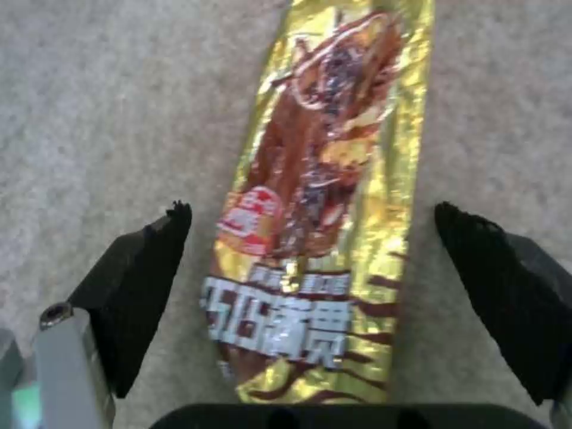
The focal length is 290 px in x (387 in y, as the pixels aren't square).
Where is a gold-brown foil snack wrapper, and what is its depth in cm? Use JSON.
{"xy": [325, 197], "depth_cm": 11.2}
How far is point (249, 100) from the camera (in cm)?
13.9
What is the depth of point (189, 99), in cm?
14.3
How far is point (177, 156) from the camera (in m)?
0.138
